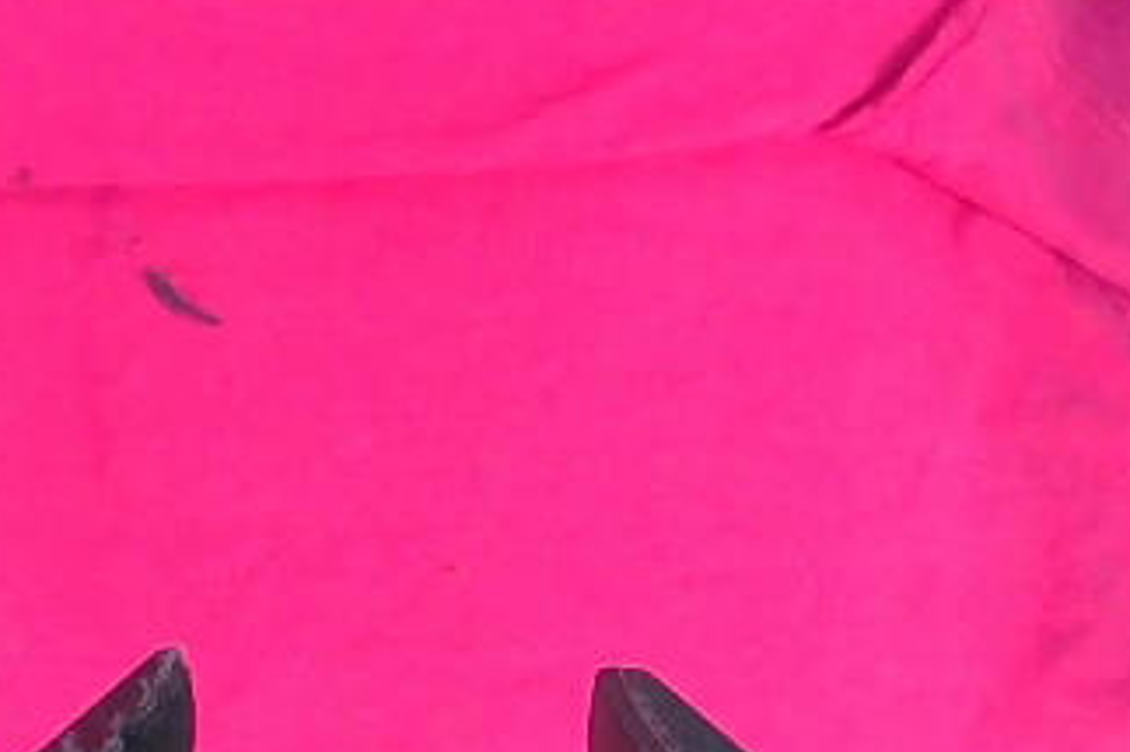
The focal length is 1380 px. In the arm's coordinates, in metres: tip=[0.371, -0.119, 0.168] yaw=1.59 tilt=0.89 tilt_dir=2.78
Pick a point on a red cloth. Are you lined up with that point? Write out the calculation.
Red cloth: pixel (421, 197)
Spot straight below the gripper: (94, 556)
Offset right in the image ≈ 0.073 m
Offset up in the image ≈ 0.079 m
Image right, in the arm's axes = (cos(yaw), sin(yaw)) = (cos(1.59), sin(1.59)) = (-0.019, 1.000)
Image up, in the arm's axes = (-sin(yaw), cos(yaw)) = (-1.000, -0.019)
Move = offset right × image right + offset up × image up = 0.073 × (-0.019, 1.000) + 0.079 × (-1.000, -0.019) = (-0.080, 0.071) m
Goal = tip + move = (0.371, -0.119) + (-0.080, 0.071) = (0.291, -0.048) m
Distance to move = √((-0.080)² + 0.071²) = 0.107 m
Lined up (within 0.02 m)? 0.107 ≥ 0.02, so no
